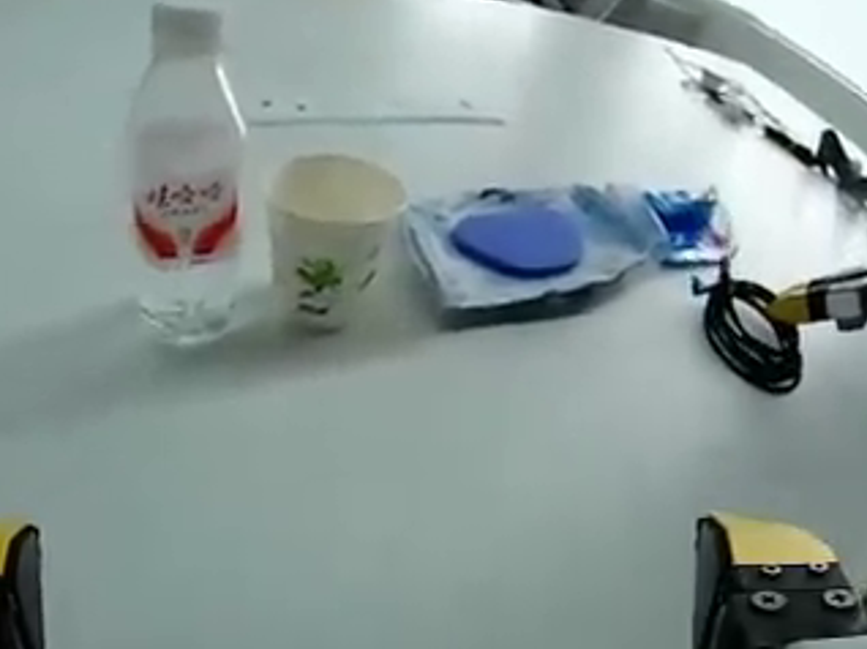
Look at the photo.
**Ignore everything else; how wide is the cup located at [333, 200]?**
Roughly 0.057 metres

**Who's farther from the camera here, the cup located at [333, 200] or the bottle located at [189, 132]?**
The cup

**If you measured the cup located at [333, 200] with a tape, what would you get along its longest side?**
Roughly 0.097 metres

